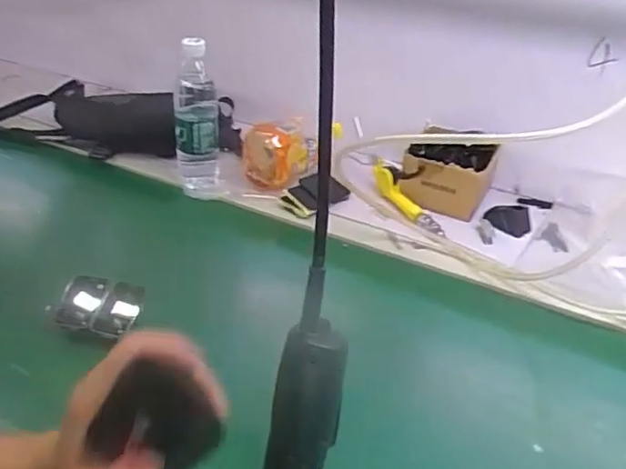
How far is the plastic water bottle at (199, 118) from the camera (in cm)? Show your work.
Opposite edges: (190, 36), (202, 199)
Physical size ~ 25.0 cm
Size in pixels = sqrt((202 - 190)**2 + (199 - 36)**2) = 163 px
Focal length ~ 580 px
Depth = focal length * physical size / size in pixels = 580 * 25.0 / 163 = 89.0 cm
